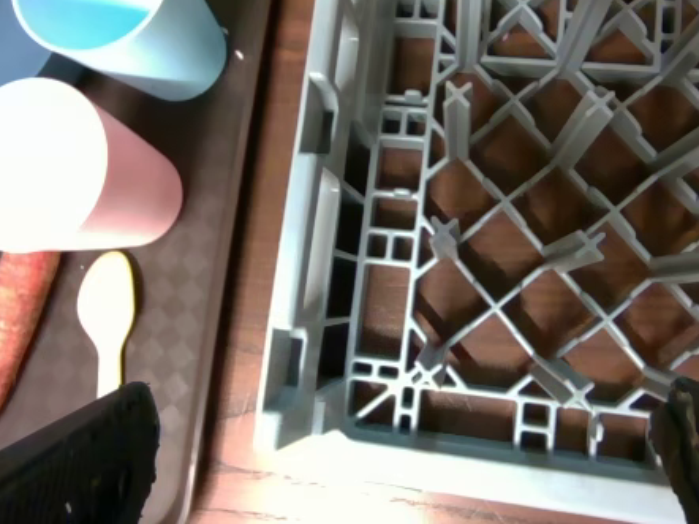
### sideways offset the light blue cup at pixel (111, 8) vs gripper
Roughly is fine.
Left: 0.15 metres

### Gripper-frame vertical error to the light blue cup at pixel (111, 8)? Roughly is fine.
Up: 0.07 metres

### Do we move right or left to line up with the grey lattice plastic rack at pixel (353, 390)?
Left

### How far must the end effector move forward until its tips are level with the pink-white cup at pixel (62, 186)? Roughly is fine.
Around 0.14 metres

### Lateral shift needed to align the end effector with the pink-white cup at pixel (62, 186)? Roughly is fine.
Left: 0.15 metres

